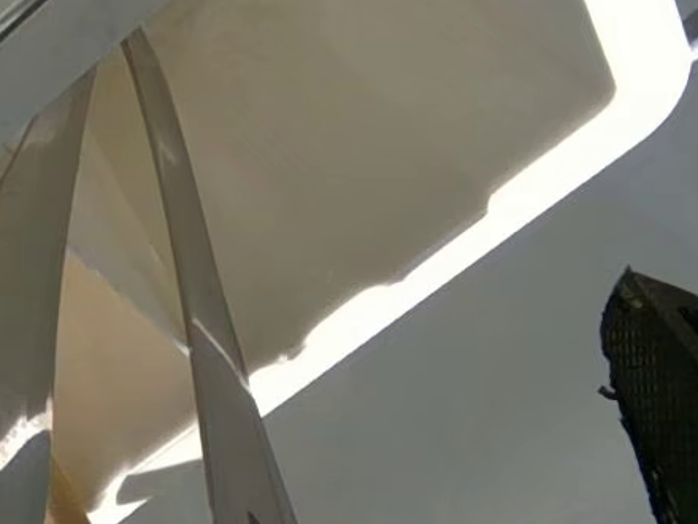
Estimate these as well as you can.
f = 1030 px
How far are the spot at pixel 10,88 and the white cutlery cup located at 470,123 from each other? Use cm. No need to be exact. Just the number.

8

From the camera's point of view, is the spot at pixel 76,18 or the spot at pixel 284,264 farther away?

spot at pixel 284,264

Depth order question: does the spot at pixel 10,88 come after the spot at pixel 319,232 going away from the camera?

Nope

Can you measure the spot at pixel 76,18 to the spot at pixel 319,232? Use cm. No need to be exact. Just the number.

7

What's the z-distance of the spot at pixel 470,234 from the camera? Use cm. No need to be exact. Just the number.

16

